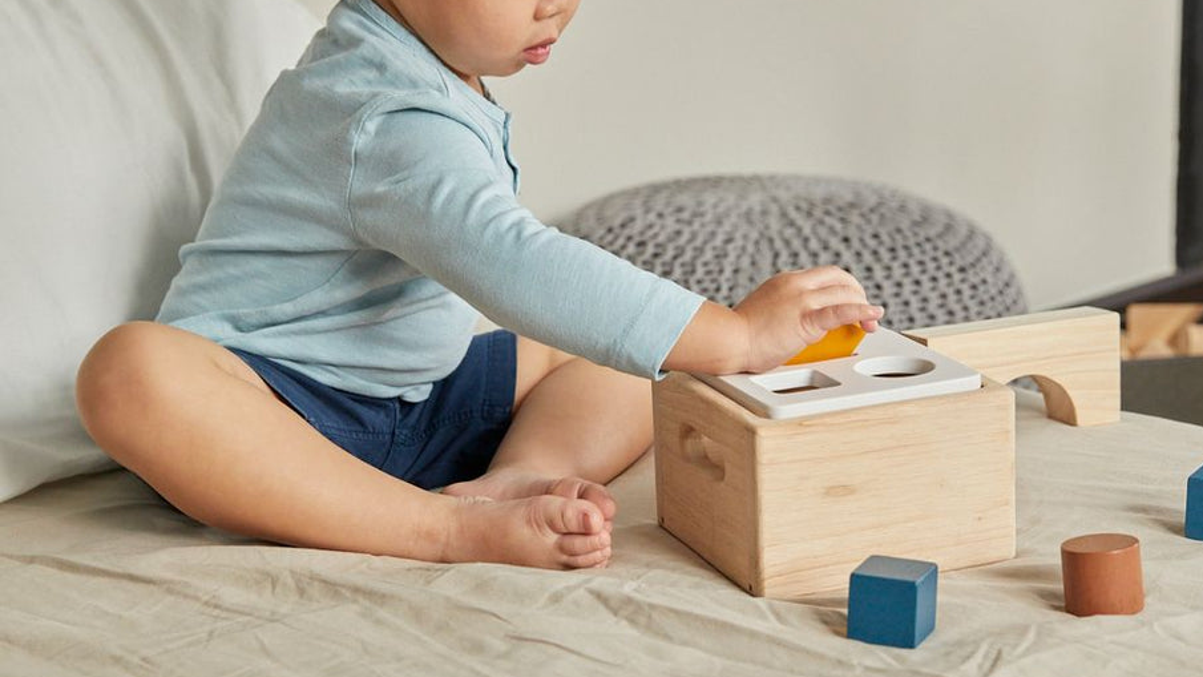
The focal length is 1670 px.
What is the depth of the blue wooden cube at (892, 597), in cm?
77.2
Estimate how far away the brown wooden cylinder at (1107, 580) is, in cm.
80.3
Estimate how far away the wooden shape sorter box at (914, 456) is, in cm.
88.5
